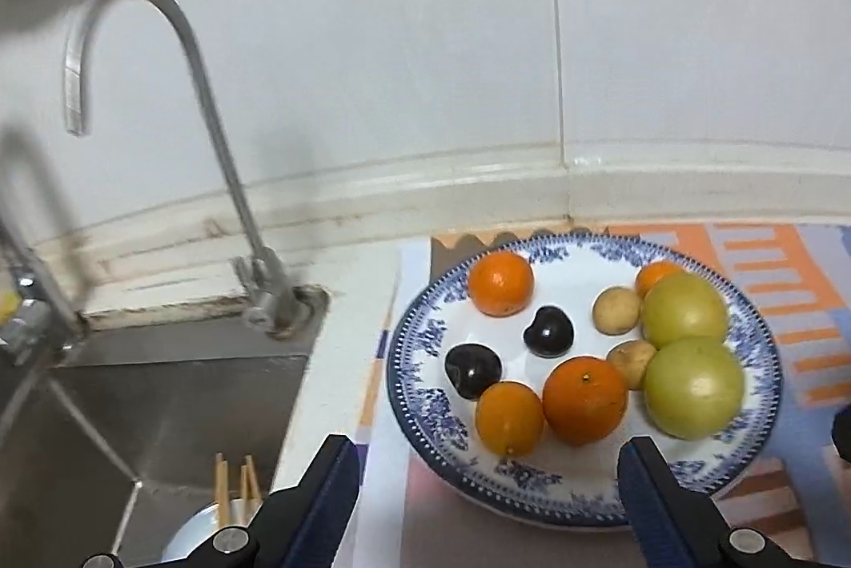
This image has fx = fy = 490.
**Question:** If the small tan fruit located at column 616, row 311 slid sideways at a constant speed, which way, right or left, would get it out of the photo later?
**Answer:** Left.

**Question:** If this photo were rotated 90 degrees counterclockwise, would the blue-patterned white plate located at column 563, row 484 end up nearer the top or bottom?
**Answer:** Top.

